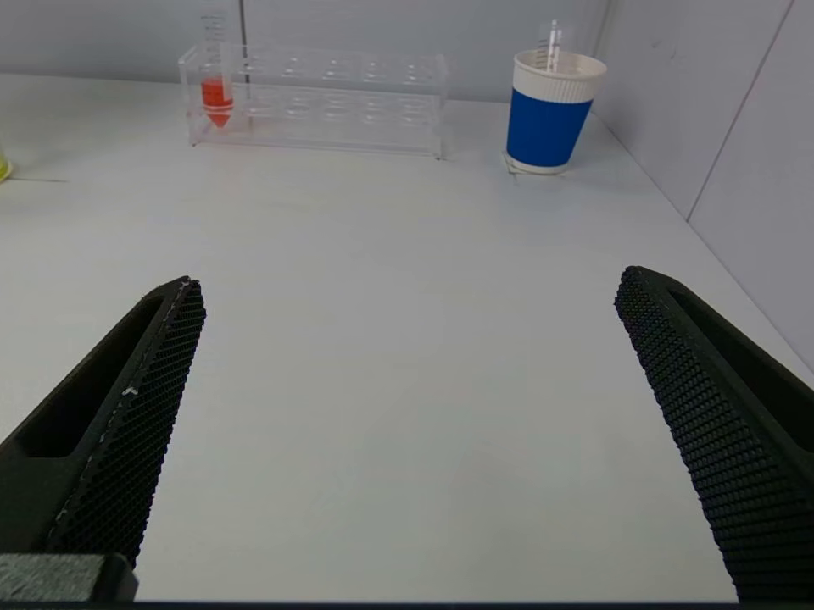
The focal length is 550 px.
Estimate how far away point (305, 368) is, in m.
0.296
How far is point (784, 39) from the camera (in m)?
0.351
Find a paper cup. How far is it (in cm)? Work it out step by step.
Position in the image: (550, 96)
Edge pixels: (510, 109), (585, 116)
Size in pixels = √((585 - 510)² + (116 - 109)²) = 75 px
Real size ≈ 6.2 cm
Depth = focal length × real size / size in pixels = 550 × 6.2 / 75 = 45.5 cm
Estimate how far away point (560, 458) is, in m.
0.259
